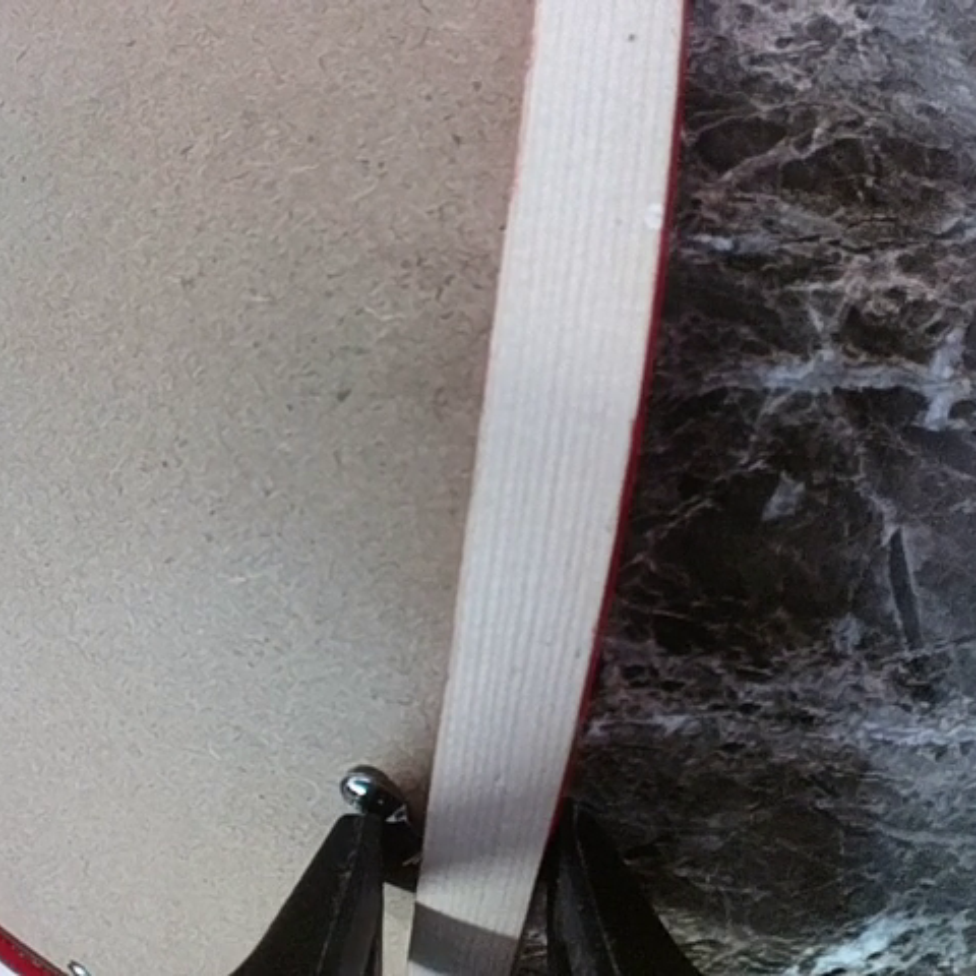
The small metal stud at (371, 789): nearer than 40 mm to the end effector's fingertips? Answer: yes
